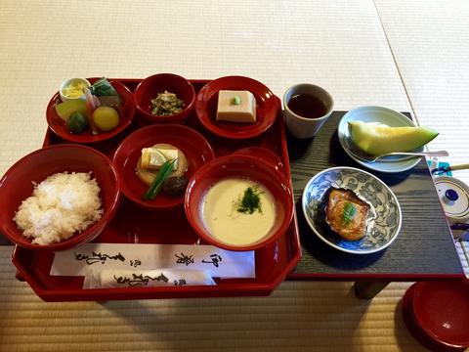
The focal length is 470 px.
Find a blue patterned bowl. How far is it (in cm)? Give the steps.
Location: (365, 192)
Opposite edges: (308, 182), (398, 233)
Size in pixels = sqrt((398 - 308)^2 + (233 - 182)^2) = 103 px
True size: about 13.9 cm
Depth = focal length * true size / size in pixels = 470 * 13.9 / 103 = 63.4 cm
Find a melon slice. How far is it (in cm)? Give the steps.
Location: (389, 137)
Opposite edges: (352, 136), (436, 136)
Size in pixels = 436 - 352 = 84 px
True size: about 11.7 cm
Depth = focal length * true size / size in pixels = 470 * 11.7 / 84 = 65.5 cm
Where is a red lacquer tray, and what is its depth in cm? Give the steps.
Location: (167, 234)
Opposite edges: (19, 273), (290, 183)
Size in pixels = sqrt((290 - 19)^2 + (273 - 183)^2) = 286 px
True size: about 35.3 cm
Depth = focal length * true size / size in pixels = 470 * 35.3 / 286 = 58.0 cm
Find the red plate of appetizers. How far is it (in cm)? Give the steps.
Location: (88, 134)
Opposite edges: (49, 127), (134, 108)
Size in pixels = sqrt((134 - 49)^2 + (127 - 108)^2) = 87 px
True size: about 12.2 cm
Depth = focal length * true size / size in pixels = 470 * 12.2 / 87 = 65.9 cm
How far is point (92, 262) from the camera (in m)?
0.569
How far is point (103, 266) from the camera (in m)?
0.568
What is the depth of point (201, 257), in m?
0.577
